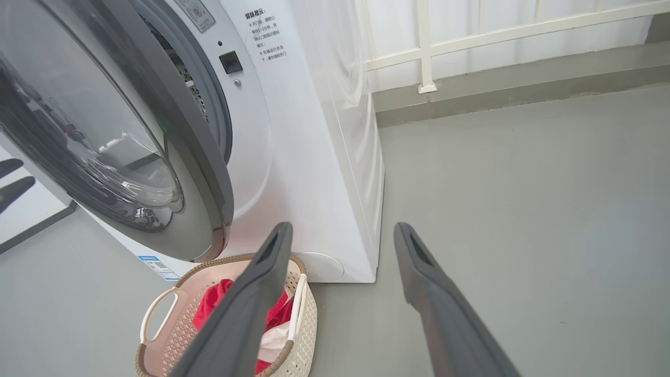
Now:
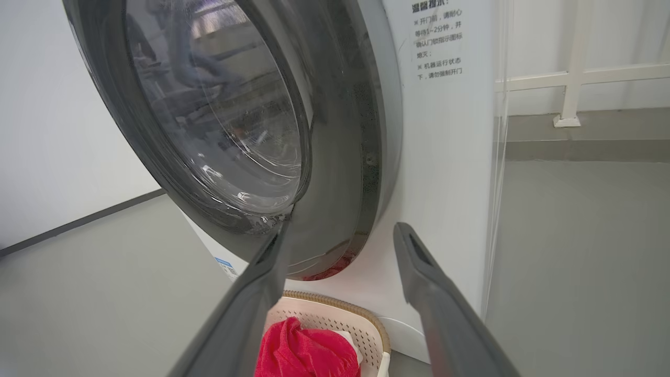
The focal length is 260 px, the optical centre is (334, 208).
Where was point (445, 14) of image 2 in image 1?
[265, 19]
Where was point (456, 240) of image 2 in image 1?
[320, 169]
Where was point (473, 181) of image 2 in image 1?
[316, 125]
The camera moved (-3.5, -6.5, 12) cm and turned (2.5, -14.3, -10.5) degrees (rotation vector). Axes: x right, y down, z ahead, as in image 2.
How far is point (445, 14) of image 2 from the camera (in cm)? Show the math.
Same point in image 1: (265, 19)
Lens distortion: small
Corrected for the turn = (265, 19) rotated by (-2.5, 14.3, 10.5) degrees = (365, 36)
Shift in x = 365 - 445 = -80 px
Pixels from centre = 365 - 334 = 31 px
Depth = (focal length × move right - pixels from centre × move ahead) / shift = (260 × (-3.5) - 31 × 12) / (-80) = (-910 - 372) / (-80) = -1282 / (-80) = 16.0 cm
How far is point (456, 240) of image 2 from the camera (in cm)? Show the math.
Same point in image 1: (320, 169)
Lens distortion: small
Corrected for the turn = (320, 169) rotated by (-2.5, 14.3, 10.5) degrees = (392, 184)
Shift in x = 392 - 456 = -64 px
Pixels from centre = 392 - 334 = 58 px
Depth = (focal length × move right - pixels from centre × move ahead) / shift = (260 × (-3.5) - 58 × 12) / (-64) = (-910 - 696) / (-64) = -1606 / (-64) = 25.1 cm
